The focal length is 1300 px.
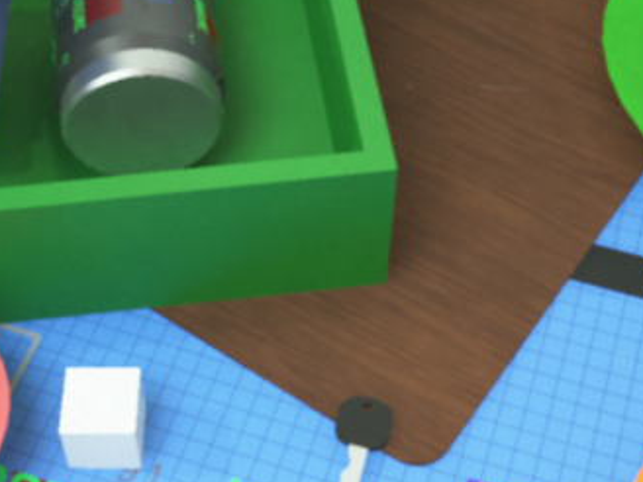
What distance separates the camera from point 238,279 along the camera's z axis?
0.538 m

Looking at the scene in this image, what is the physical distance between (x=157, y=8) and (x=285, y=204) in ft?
0.360

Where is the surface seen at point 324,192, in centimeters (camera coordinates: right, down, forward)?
(0.1, -1.9, 50.1)

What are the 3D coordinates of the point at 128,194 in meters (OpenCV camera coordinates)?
(-0.073, -0.017, 0.486)

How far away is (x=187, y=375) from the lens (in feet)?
1.734

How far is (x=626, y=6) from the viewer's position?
2.067 ft

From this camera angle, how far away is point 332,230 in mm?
520

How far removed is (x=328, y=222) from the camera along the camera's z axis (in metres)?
0.516

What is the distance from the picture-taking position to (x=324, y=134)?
602 millimetres

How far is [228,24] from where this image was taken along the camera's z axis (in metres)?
0.646

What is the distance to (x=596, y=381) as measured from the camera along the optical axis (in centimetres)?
53.2
